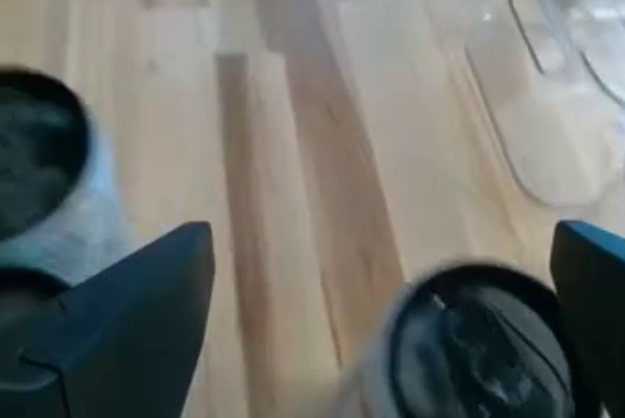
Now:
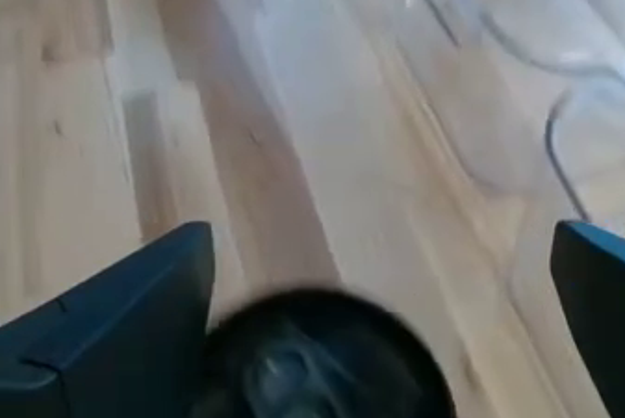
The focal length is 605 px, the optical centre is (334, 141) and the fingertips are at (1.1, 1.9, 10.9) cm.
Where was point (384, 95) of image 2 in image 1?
[450, 98]
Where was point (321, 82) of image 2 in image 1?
[396, 75]
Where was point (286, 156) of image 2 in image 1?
[359, 136]
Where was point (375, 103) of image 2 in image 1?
[441, 103]
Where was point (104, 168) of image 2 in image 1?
[195, 113]
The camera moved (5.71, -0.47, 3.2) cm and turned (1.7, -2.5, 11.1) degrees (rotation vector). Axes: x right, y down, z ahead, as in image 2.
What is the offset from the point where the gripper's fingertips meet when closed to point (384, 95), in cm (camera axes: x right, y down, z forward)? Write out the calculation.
Same point in image 1: (450, 98)
Lens distortion: small
With the camera's turn undone = (450, 98) rotated by (-1.7, 2.5, -11.1) degrees = (468, 91)
Parallax in x = 468 − 384 = 84 px
Pixels from centre = 468 − 334 = 134 px
Depth = (focal length × move right − pixels from centre × move ahead) ÷ parallax = (605 × 5.71 − 134 × 3.2) ÷ 84 = (3454.55 − 428.8) ÷ 84 = 3025.75 ÷ 84 = 36.0 cm
Right of the camera = (x − centre x) × depth ÷ focal length = (384 − 334) × 36.0 ÷ 605 = 3.0 cm
Down from the camera = (y − centre y) × depth ÷ focal length = (95 − 141) × 36.0 ÷ 605 = -2.7 cm
Offset = (right, down, depth) − fingertips = (3.0, -2.7, 36.0) − (1.1, 1.9, 10.9) = (1.9, -4.6, 25.1) cm
Would closing now pinch that exact spot? no
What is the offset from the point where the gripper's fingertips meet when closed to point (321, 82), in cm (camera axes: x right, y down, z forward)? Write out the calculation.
Same point in image 1: (396, 75)
Lens distortion: small
With the camera's turn undone = (396, 75) rotated by (-1.7, 2.5, -11.1) degrees = (410, 79)
Parallax in x = 410 − 321 = 89 px
Pixels from centre = 410 − 334 = 76 px
Depth = (focal length × move right − pixels from centre × move ahead) ÷ parallax = (605 × 5.71 − 76 × 3.2) ÷ 89 = (3454.55 − 243.2) ÷ 89 = 3211.35 ÷ 89 = 36.1 cm
Right of the camera = (x − centre x) × depth ÷ focal length = (321 − 334) × 36.1 ÷ 605 = -0.8 cm
Down from the camera = (y − centre y) × depth ÷ focal length = (82 − 141) × 36.1 ÷ 605 = -3.5 cm
Offset = (right, down, depth) − fingertips = (-0.8, -3.5, 36.1) − (1.1, 1.9, 10.9) = (-1.9, -5.4, 25.2) cm
Would closing now pinch that exact spot? no
